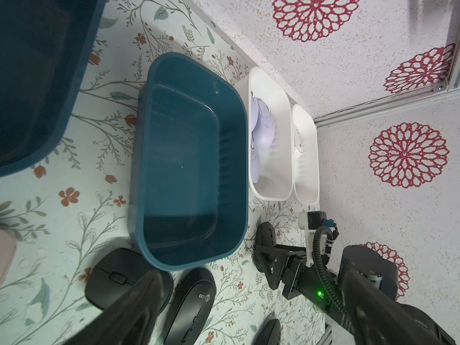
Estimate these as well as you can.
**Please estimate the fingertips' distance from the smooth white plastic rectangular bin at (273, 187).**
The gap is 0.345 metres.

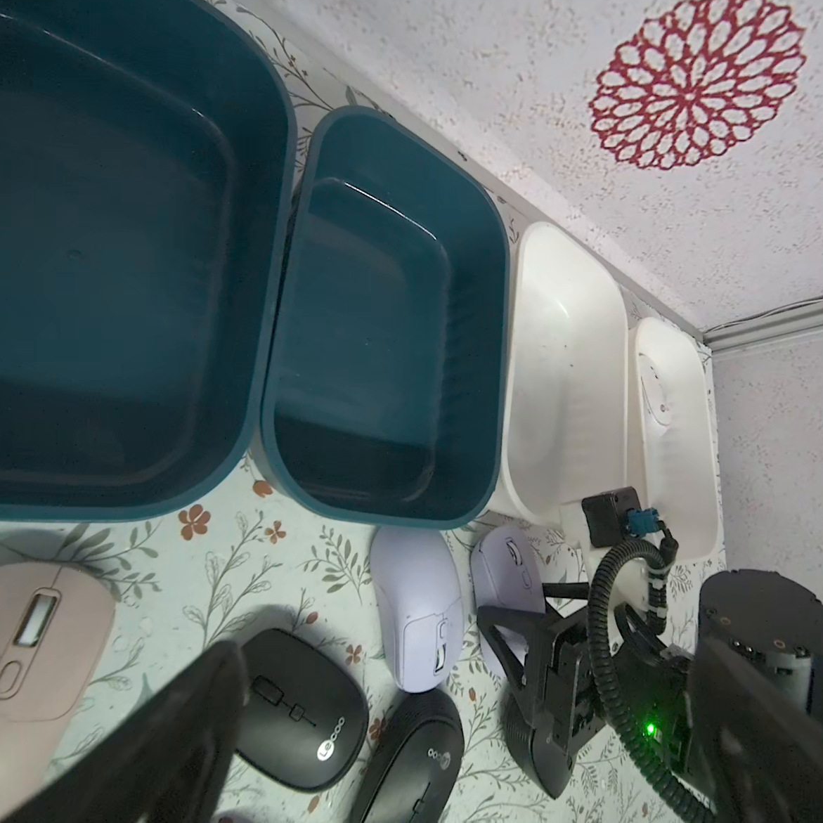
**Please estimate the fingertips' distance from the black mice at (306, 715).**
The gap is 0.215 metres.

